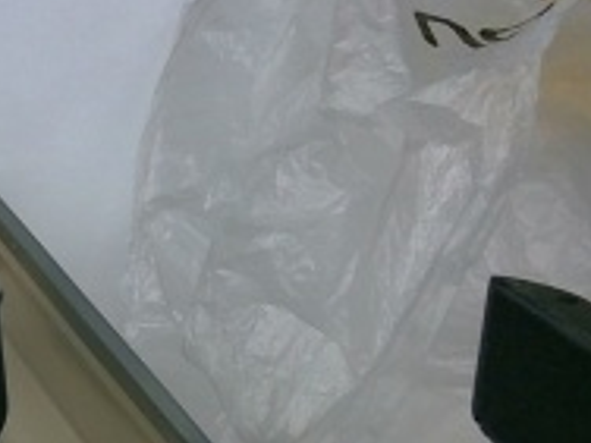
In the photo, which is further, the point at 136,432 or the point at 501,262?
the point at 501,262

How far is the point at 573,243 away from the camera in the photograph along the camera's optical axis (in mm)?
296

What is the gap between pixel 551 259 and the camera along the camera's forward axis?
0.29 meters

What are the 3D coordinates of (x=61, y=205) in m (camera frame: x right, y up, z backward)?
(-0.101, 0.007, -0.283)

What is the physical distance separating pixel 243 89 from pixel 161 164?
0.06 metres

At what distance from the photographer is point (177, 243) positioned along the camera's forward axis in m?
0.20

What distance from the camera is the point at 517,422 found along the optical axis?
0.310ft

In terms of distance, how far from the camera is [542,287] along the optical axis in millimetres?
99

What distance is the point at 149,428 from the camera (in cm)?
14.7

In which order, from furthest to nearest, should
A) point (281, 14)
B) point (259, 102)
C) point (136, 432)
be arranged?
1. point (281, 14)
2. point (259, 102)
3. point (136, 432)

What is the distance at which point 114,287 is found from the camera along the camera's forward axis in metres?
0.26

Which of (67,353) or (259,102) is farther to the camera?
(259,102)

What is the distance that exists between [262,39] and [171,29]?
0.323 feet

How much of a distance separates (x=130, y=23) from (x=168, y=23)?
0.02 metres

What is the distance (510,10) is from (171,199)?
18.3cm

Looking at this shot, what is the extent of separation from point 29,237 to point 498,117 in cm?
11.3

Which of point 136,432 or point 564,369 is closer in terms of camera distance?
point 564,369

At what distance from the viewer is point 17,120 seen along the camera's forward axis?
0.31 meters

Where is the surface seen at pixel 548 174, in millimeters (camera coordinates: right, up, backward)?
(108, 20, -320)

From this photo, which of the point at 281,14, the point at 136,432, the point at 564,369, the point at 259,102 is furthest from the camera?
the point at 281,14

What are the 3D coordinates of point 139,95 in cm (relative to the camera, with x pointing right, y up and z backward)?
(-7.7, 6.2, -33.3)

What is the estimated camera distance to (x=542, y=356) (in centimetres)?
9.0
